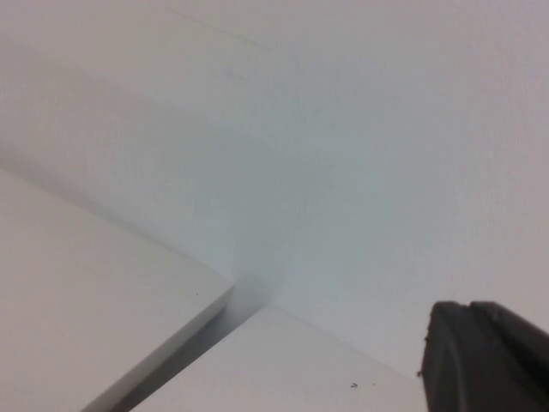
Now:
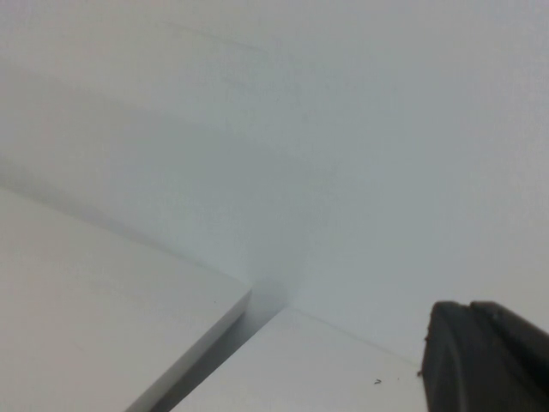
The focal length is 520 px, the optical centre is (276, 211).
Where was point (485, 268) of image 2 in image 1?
[469, 279]
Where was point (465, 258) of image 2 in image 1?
[450, 269]
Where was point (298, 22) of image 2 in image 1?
[303, 20]
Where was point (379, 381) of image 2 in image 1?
[355, 385]
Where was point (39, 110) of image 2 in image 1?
[32, 87]
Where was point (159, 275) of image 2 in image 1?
[142, 264]
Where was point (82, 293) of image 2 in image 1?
[63, 275]
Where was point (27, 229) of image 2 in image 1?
[10, 207]
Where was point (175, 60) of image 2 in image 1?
[176, 47]
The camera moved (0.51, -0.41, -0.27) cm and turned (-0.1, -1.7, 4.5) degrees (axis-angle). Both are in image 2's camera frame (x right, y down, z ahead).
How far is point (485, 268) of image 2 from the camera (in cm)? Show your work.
Match in image 1: (469, 279)
Lens distortion: small
Without the rotation = (469, 279) rotated by (0.1, 1.7, -4.5) degrees = (491, 263)
Shift in x = 491 - 485 = 6 px, too small to triangulate
Estimated depth ≈ 45.7 cm
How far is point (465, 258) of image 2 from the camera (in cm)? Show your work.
Match in image 1: (450, 269)
Lens distortion: small
Without the rotation = (450, 269) rotated by (0.1, 1.7, -4.5) degrees = (471, 254)
Shift in x = 471 - 465 = 6 px, too small to triangulate
Estimated depth ≈ 46.2 cm
